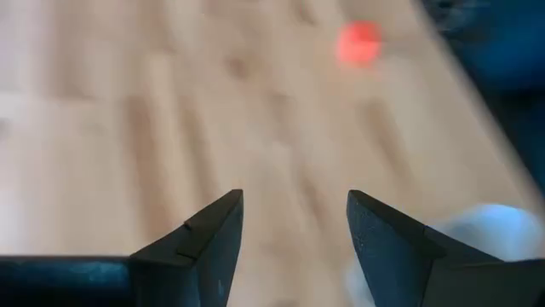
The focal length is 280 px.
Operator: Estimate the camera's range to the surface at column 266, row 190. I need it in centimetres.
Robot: 29.9 cm.
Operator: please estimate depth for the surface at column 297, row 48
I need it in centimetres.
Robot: About 35.2 cm.
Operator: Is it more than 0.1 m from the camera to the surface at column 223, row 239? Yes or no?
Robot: no
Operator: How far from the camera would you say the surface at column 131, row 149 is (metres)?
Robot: The camera is 0.315 m from the surface at column 131, row 149.
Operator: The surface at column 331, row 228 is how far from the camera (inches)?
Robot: Roughly 11.3 in from the viewpoint.
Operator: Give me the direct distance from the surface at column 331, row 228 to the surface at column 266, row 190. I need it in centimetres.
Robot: That's roughly 7.9 cm.
